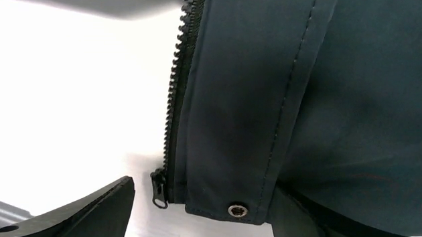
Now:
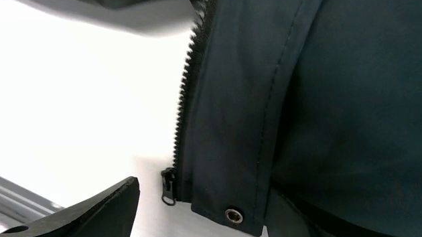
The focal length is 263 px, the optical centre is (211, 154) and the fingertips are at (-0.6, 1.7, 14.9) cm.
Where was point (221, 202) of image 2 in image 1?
[222, 200]
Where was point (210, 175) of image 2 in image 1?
[208, 175]
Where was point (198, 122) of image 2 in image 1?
[192, 119]
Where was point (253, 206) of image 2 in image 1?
[259, 198]
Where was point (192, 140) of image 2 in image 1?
[185, 139]
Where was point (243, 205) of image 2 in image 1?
[248, 199]
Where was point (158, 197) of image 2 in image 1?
[148, 200]
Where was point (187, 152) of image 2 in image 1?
[180, 153]
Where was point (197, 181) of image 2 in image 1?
[193, 181]
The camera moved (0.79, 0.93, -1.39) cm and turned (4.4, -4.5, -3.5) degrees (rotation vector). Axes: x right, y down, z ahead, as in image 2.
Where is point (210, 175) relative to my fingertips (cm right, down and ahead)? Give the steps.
Same point in image 1: (208, 175)
Lens distortion: small
With the camera's turn undone = (208, 175) rotated by (-4.4, 4.5, 3.5) degrees = (227, 196)
Parallax in y = 196 - 175 = 21 px
Pixels from centre = 196 - 154 = 42 px
Depth = (focal length * move down - pixels from centre * move ahead) / parallax = (263 * 0.93 - 42 * (-1.39)) / 21 = (244.59 - (-58.38)) / 21 = 302.97 / 21 = 14.4 cm
Right of the camera = (x - centre x) * depth / focal length = (210 - 211) * 14.4 / 263 = -0.1 cm
Down from the camera = (y - centre y) * depth / focal length = (175 - 154) * 14.4 / 263 = 1.1 cm
Offset = (right, down, depth) - fingertips = (-0.1, 1.1, 14.4) - (-0.6, 1.7, 14.9) = (0.5, -0.6, -0.5) cm
Between the fingers? yes
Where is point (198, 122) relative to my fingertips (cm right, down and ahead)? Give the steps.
Same point in image 1: (192, 119)
Lens distortion: small
With the camera's turn undone = (192, 119) rotated by (-4.4, 4.5, 3.5) degrees = (214, 139)
Parallax in y = 139 - 122 = 17 px
Pixels from centre = 139 - 154 = -15 px
Depth = (focal length * move down - pixels from centre * move ahead) / parallax = (263 * 0.93 - (-15) * (-1.39)) / 17 = (244.59 - 20.85) / 17 = 223.74 / 17 = 13.2 cm
Right of the camera = (x - centre x) * depth / focal length = (198 - 211) * 13.2 / 263 = -0.7 cm
Down from the camera = (y - centre y) * depth / focal length = (122 - 154) * 13.2 / 263 = -1.6 cm
Offset = (right, down, depth) - fingertips = (-0.7, -1.6, 13.2) - (-0.6, 1.7, 14.9) = (-0.1, -3.3, -1.7) cm
Between the fingers? no
